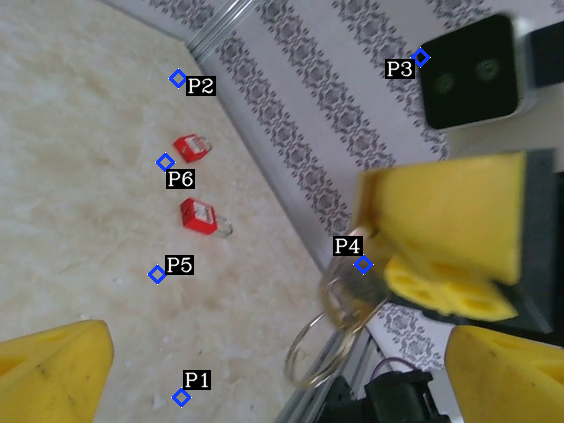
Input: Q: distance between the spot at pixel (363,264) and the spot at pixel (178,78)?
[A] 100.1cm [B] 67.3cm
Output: [B] 67.3cm
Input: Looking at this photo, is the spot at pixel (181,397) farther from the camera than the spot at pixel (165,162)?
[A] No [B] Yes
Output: [A] No
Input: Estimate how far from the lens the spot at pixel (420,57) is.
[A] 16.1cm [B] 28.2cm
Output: [A] 16.1cm
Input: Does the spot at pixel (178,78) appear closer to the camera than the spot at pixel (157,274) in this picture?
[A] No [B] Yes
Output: [A] No
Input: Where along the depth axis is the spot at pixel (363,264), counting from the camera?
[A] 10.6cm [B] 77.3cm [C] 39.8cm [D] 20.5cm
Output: [A] 10.6cm
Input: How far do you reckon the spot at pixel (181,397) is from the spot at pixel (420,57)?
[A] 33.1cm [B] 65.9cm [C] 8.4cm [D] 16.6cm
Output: [A] 33.1cm
